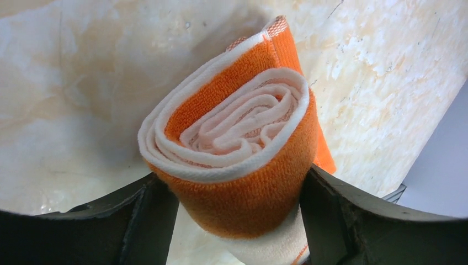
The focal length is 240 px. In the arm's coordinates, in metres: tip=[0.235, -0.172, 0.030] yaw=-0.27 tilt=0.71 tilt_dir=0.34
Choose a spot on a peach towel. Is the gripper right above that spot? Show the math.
Peach towel: at (231, 139)
Spot straight below the gripper: (237, 163)
Offset right in the picture: about -0.017 m
Offset up in the picture: about 0.032 m
Picture right, in the arm's axes = (cos(yaw), sin(yaw)) = (cos(-0.27), sin(-0.27)) = (0.964, -0.267)
Picture up, in the arm's axes = (-sin(yaw), cos(yaw)) = (0.267, 0.964)
Move = offset right * picture right + offset up * picture up = -0.017 * (0.964, -0.267) + 0.032 * (0.267, 0.964) = (-0.008, 0.035) m
New position = tip + move = (0.235, -0.172) + (-0.008, 0.035) = (0.227, -0.137) m
Distance to move = sqrt((-0.008)^2 + 0.035^2) = 0.036 m
Lined up (within 0.02 m)? 0.036 >= 0.02, so no
